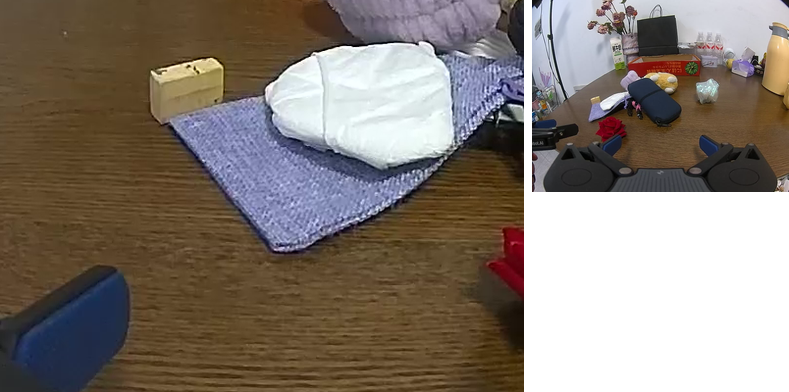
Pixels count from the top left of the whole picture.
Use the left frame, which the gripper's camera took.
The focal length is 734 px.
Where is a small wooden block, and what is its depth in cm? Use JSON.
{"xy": [185, 88], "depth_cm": 30.4}
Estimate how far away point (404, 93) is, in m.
0.303
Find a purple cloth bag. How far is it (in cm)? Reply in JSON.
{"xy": [307, 175], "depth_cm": 28.2}
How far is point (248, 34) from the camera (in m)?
0.398
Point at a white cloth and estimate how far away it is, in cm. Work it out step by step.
Position in the image: (367, 103)
Edge pixels: (270, 114), (454, 102)
Size in the image = sqrt((454 - 270)^2 + (114 - 102)^2) = 184 px
Actual size: about 7.4 cm
Distance from the camera = focal length * actual size / size in the image = 734 * 7.4 / 184 = 29.5 cm
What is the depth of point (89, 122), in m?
0.304
